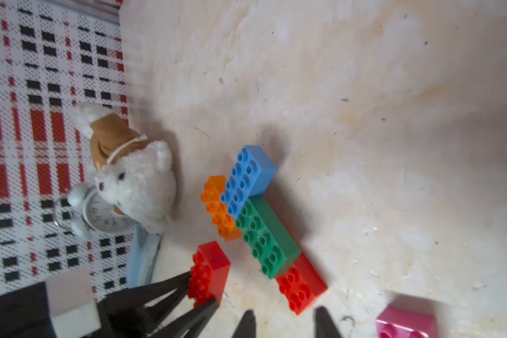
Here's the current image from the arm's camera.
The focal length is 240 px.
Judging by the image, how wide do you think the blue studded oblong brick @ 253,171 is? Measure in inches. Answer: 1.3 inches
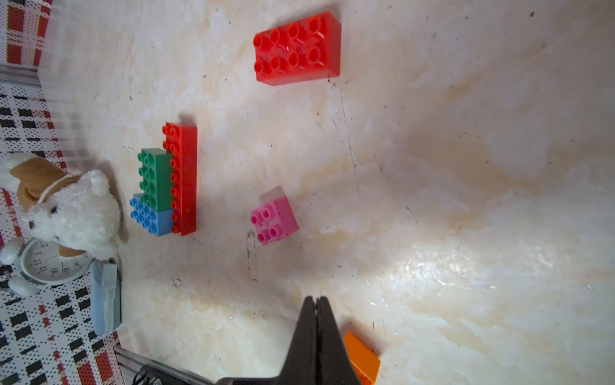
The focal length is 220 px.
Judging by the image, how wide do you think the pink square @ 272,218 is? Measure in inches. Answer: 1.5 inches
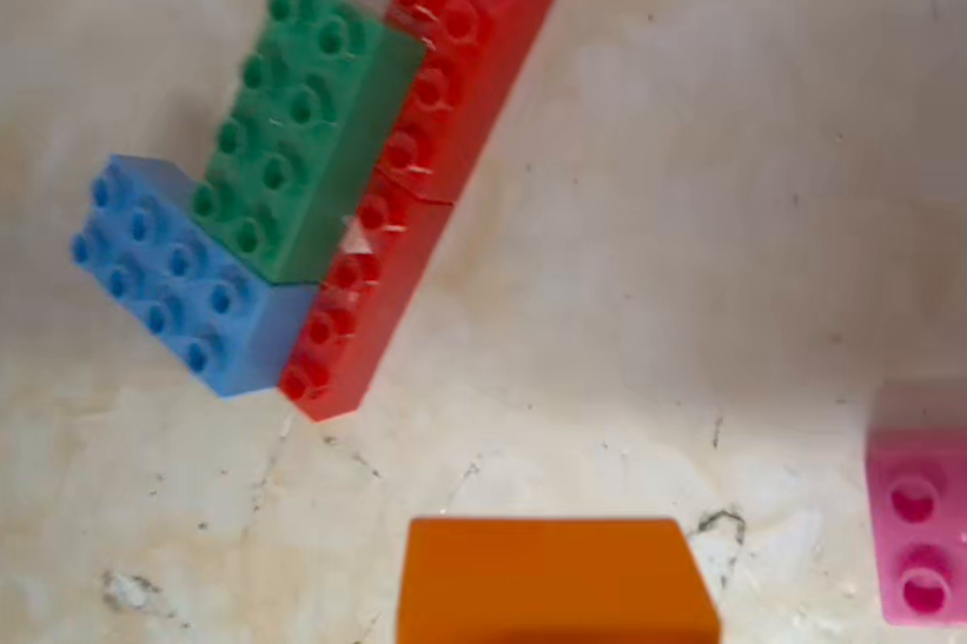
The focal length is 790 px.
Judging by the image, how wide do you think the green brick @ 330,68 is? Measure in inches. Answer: 1.5 inches
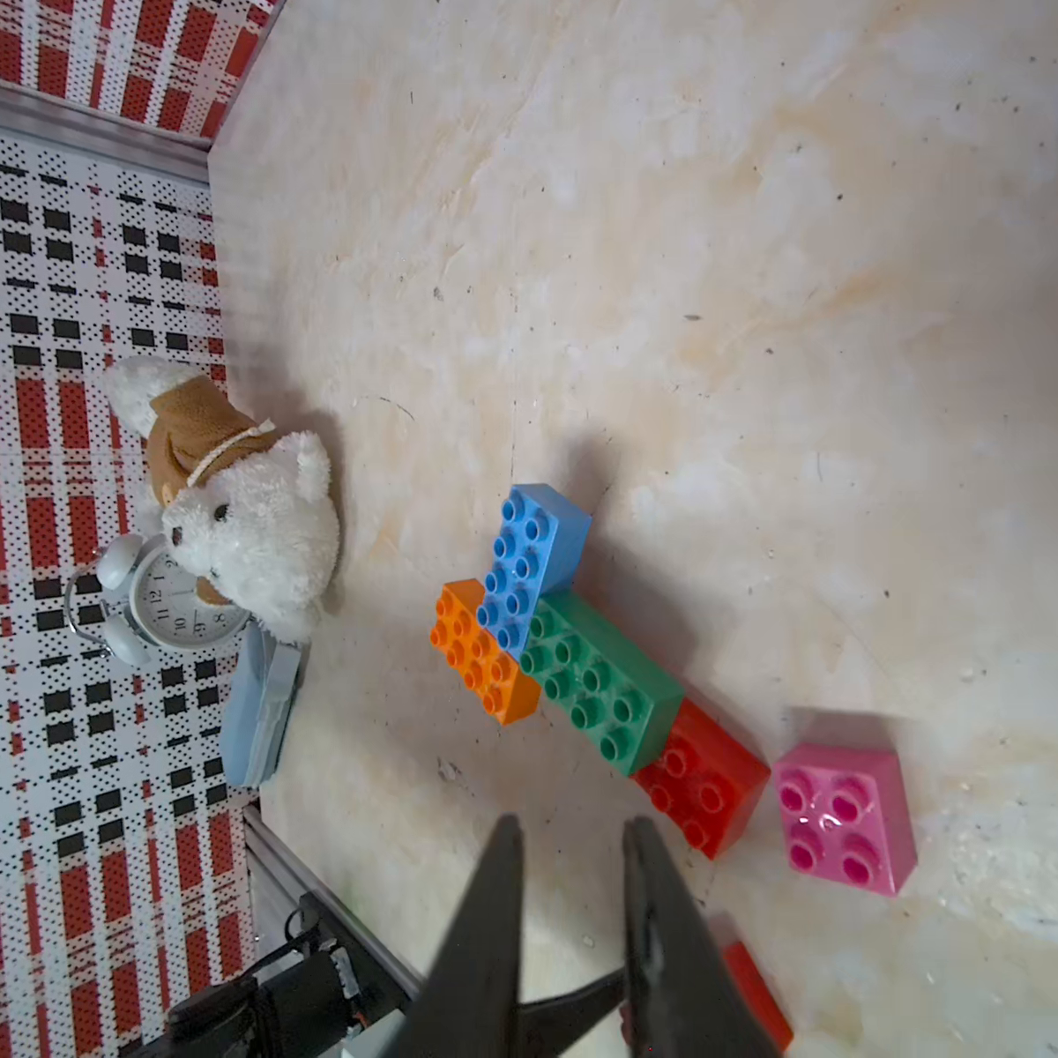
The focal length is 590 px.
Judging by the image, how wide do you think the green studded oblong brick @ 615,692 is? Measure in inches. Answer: 1.4 inches
